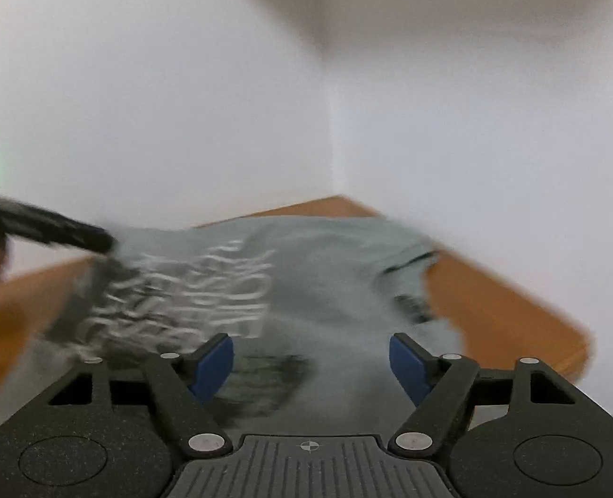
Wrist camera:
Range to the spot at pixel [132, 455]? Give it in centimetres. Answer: Around 4.8 cm
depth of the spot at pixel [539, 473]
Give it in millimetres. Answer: Around 41 mm
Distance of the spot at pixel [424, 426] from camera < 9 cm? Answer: Yes
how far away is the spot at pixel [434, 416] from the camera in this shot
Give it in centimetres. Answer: Around 6.4 cm
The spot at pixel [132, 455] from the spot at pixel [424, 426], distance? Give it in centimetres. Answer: Around 5.5 cm
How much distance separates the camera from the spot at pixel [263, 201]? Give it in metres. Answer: Around 0.522 m
